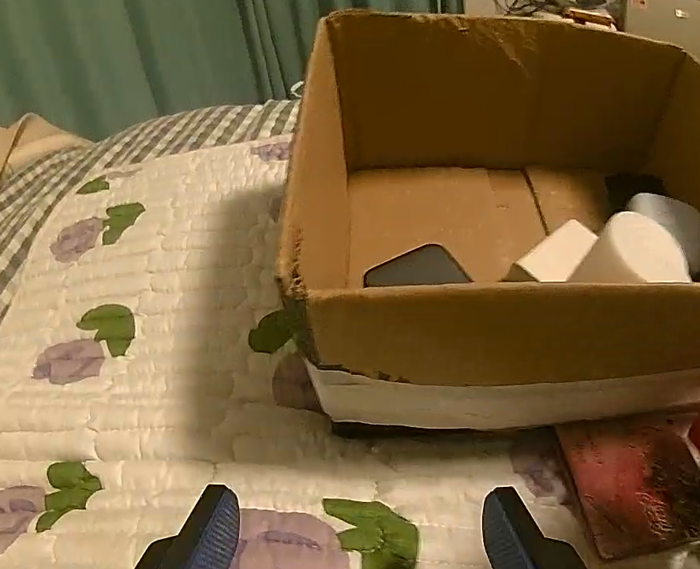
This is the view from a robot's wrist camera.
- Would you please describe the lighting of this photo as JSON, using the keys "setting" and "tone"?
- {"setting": "indoor", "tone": "warm"}
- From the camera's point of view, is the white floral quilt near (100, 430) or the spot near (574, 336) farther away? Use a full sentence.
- Checking the spot near (574, 336) against the white floral quilt near (100, 430), the farther from the camera turns out to be the white floral quilt.
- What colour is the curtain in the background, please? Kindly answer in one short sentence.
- The curtain is green.
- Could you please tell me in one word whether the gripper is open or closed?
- Open
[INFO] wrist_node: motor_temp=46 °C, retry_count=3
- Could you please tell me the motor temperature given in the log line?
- 46 °C
